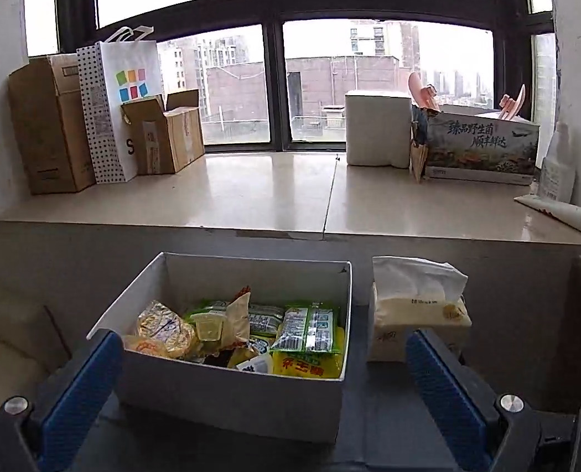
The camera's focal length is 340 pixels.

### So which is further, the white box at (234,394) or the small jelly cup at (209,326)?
The small jelly cup.

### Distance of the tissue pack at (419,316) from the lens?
40.8cm.

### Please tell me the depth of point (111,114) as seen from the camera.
76.1cm.

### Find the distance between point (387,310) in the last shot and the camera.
42.3cm.

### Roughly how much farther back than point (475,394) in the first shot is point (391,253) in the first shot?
43.9cm.

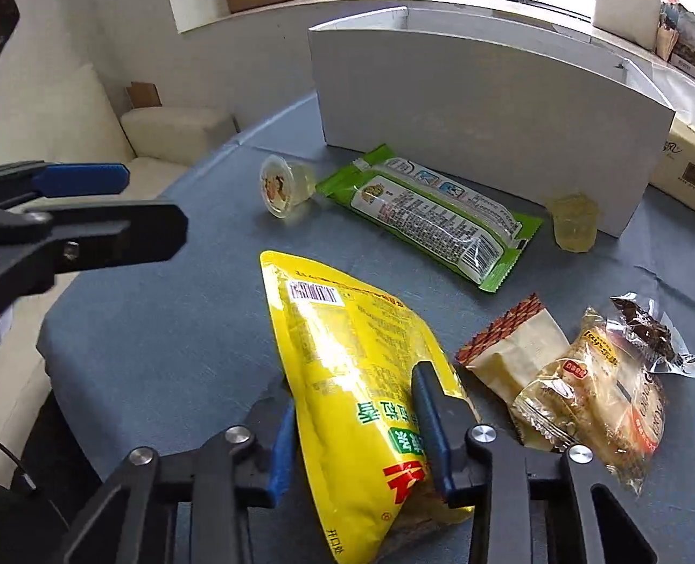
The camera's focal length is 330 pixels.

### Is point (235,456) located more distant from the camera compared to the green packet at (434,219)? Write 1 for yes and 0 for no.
0

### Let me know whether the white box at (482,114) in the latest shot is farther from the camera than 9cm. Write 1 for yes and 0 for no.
1

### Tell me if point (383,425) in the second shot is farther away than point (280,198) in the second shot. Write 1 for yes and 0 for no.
0

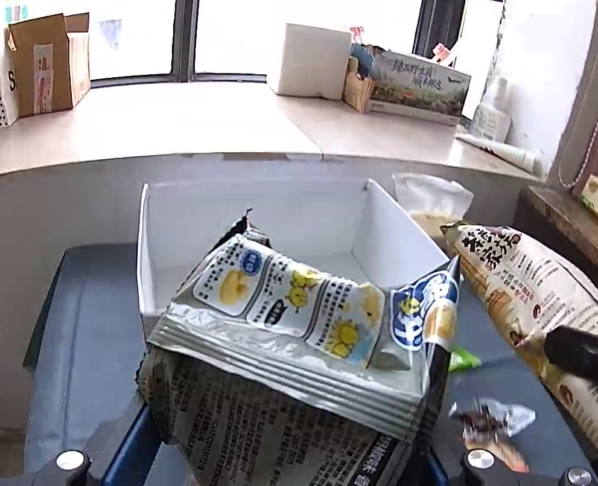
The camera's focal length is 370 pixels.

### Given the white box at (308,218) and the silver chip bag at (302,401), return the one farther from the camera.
The white box.

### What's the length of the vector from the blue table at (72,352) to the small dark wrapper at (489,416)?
43.5cm.

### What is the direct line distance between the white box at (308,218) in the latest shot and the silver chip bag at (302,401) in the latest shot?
40.8cm.

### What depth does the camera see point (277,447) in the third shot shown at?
8.3cm.

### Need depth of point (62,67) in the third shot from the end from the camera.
67.1cm.

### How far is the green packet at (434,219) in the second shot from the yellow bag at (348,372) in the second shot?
13.5cm.

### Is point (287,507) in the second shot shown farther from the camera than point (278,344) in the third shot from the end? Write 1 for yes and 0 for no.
0

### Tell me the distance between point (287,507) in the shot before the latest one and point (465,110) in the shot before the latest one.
26.8cm.

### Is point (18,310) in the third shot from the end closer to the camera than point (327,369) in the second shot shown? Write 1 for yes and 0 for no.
0

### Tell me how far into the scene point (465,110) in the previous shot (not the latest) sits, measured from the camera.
20.7cm.

